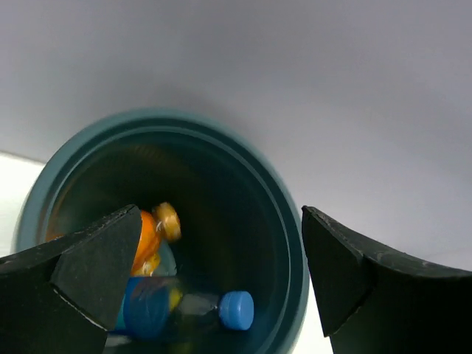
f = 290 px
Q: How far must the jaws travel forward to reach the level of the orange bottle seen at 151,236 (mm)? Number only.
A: 75
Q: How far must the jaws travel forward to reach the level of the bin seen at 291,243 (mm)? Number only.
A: 49
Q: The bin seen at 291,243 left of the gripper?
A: no
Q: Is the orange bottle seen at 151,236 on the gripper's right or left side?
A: left
